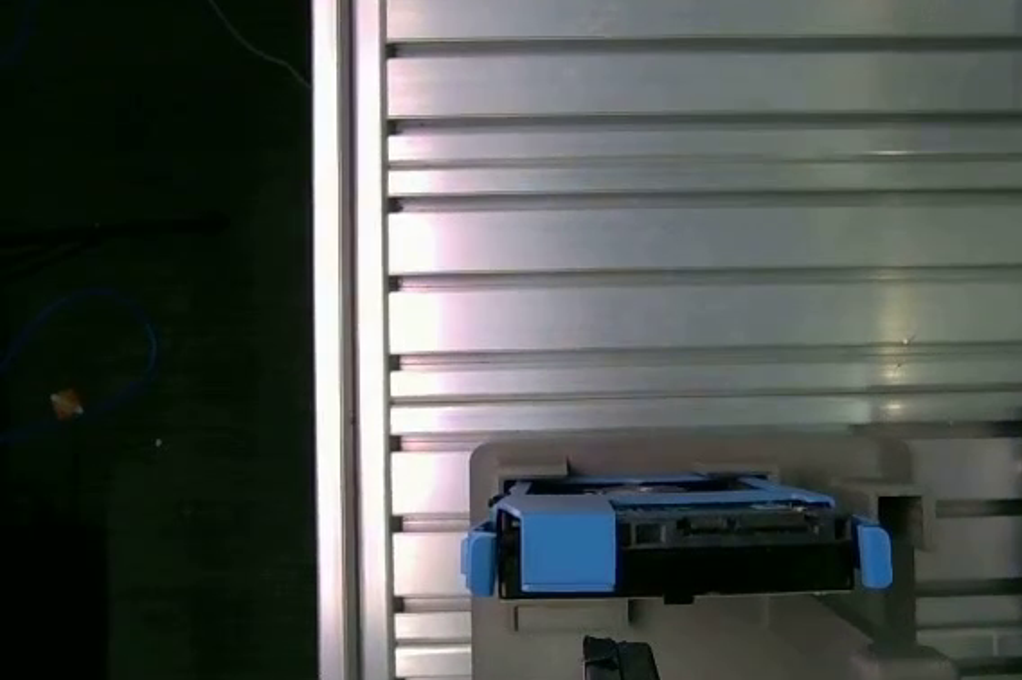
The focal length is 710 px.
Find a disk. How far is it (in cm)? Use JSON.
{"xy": [666, 545], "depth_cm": 19.9}
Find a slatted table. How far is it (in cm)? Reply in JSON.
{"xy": [720, 220], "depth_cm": 35.9}
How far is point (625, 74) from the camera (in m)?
0.360
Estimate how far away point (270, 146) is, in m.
1.193
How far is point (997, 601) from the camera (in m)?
0.355
